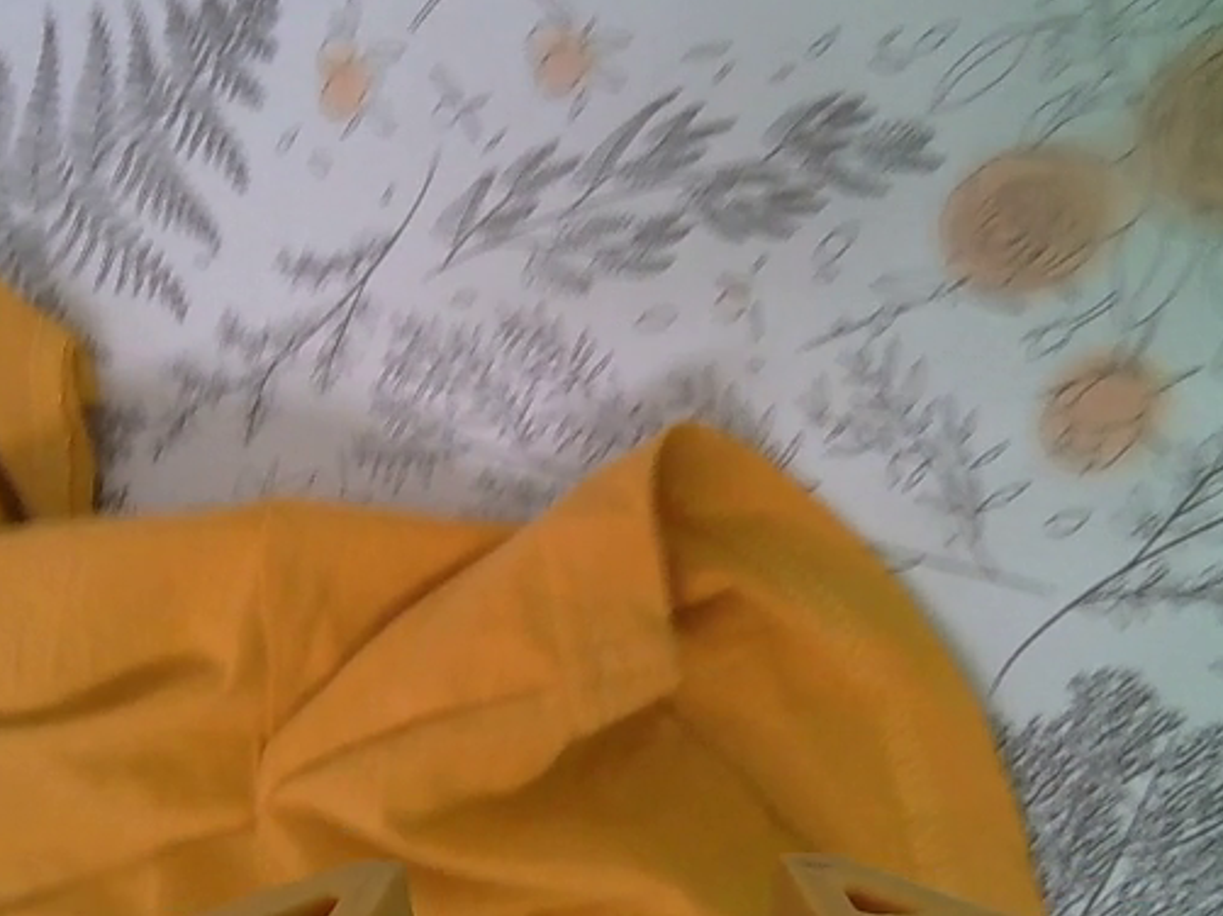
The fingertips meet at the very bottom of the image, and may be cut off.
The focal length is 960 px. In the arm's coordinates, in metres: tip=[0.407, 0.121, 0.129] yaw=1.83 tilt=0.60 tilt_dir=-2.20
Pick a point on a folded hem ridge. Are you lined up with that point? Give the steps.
Folded hem ridge: at (656, 537)
Spot straight below the gripper: (802, 721)
Offset right in the image ≈ -0.023 m
Offset up in the image ≈ 0.038 m
Image right, in the arm's axes = (cos(yaw), sin(yaw)) = (cos(1.83), sin(1.83)) = (-0.256, 0.967)
Image up, in the arm's axes = (-sin(yaw), cos(yaw)) = (-0.967, -0.256)
Move = offset right × image right + offset up × image up = -0.023 × (-0.256, 0.967) + 0.038 × (-0.967, -0.256) = (-0.031, -0.032) m
New position = tip + move = (0.407, 0.121) + (-0.031, -0.032) = (0.376, 0.089) m
Length of the move = √((-0.031)² + (-0.032)²) = 0.045 m
Lined up (within 0.02 m)? 0.045 ≥ 0.02, so no
